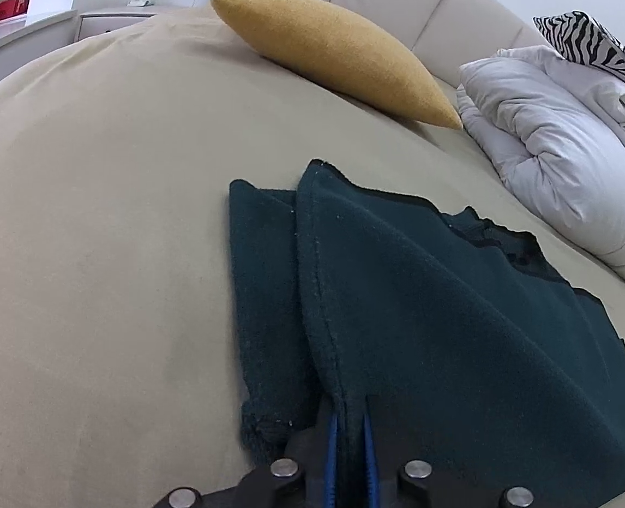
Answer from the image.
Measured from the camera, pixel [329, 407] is 10.0 centimeters away.
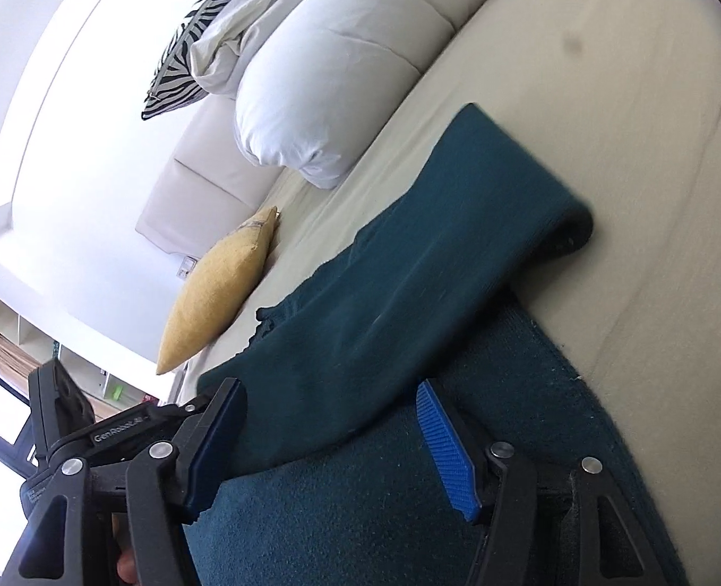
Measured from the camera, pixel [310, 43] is 32.7 centimeters away.
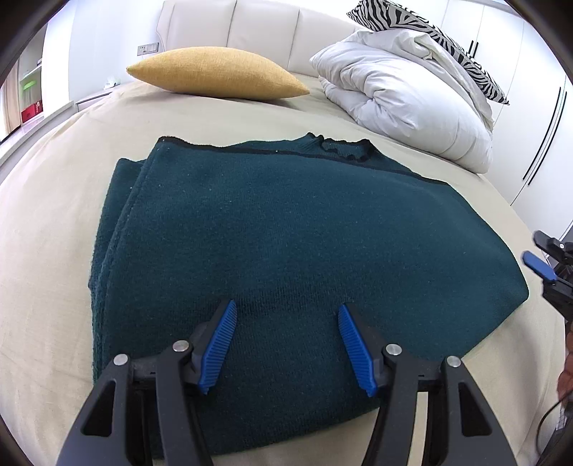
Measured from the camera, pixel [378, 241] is 15.8 centimeters away.
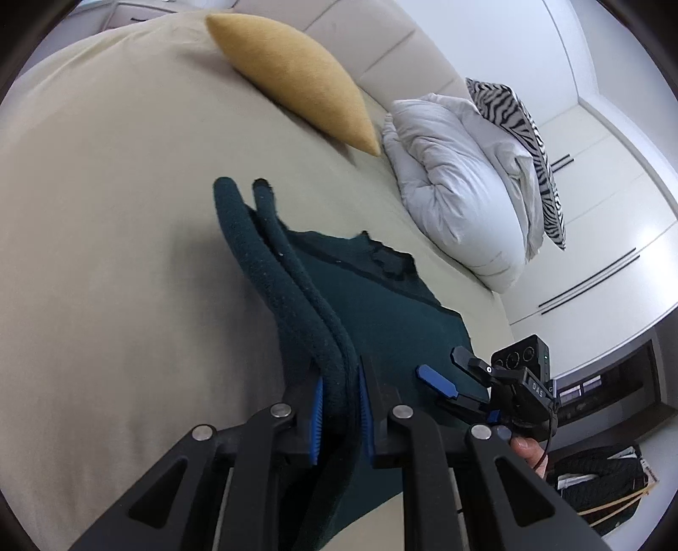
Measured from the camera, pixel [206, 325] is 14.6 centimeters away.
